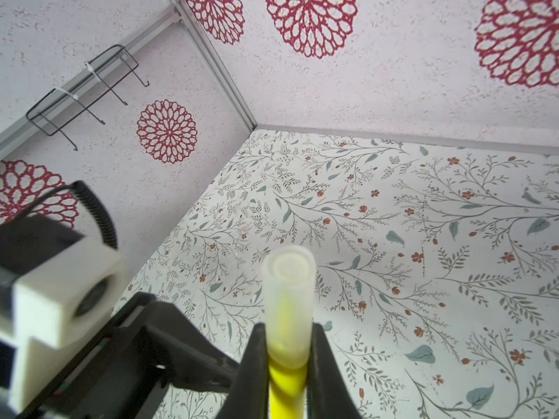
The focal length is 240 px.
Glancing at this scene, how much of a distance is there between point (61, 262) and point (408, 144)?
1.836 ft

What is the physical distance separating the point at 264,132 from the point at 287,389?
77.9 centimetres

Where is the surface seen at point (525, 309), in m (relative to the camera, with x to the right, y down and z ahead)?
(0.299, 0.114, 0.275)

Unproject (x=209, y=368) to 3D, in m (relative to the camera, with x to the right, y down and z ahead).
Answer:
(-0.047, 0.101, 0.163)

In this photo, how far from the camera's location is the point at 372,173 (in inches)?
19.43

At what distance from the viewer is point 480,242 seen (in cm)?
33.4

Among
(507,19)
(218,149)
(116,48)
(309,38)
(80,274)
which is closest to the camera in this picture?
(80,274)

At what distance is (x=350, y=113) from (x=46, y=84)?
693mm

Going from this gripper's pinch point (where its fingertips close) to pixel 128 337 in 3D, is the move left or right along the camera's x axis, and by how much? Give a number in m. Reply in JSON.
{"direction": "left", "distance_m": 0.094}

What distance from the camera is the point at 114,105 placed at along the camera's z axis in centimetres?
60.6

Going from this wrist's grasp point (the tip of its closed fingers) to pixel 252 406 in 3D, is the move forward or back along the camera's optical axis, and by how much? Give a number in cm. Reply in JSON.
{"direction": "back", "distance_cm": 3.7}

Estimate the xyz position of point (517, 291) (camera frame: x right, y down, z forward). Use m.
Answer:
(0.302, 0.097, 0.287)

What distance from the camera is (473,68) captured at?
0.377 metres

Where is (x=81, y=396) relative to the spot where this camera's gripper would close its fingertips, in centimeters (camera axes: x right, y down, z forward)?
(-10.2, 3.7, 2.5)

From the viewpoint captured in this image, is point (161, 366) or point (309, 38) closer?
point (161, 366)

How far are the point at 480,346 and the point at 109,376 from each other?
372 millimetres

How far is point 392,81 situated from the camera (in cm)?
47.0

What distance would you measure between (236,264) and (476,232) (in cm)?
44.2

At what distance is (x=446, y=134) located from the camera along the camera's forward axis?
1.571ft

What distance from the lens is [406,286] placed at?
348mm

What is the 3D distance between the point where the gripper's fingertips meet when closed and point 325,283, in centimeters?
32.9

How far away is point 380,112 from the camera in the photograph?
1.775 ft

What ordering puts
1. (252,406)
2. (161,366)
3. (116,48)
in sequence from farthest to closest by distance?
1. (116,48)
2. (161,366)
3. (252,406)

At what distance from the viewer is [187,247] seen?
639 millimetres

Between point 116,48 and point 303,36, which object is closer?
point 303,36

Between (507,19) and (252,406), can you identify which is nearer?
(252,406)

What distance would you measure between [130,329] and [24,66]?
64.8 cm
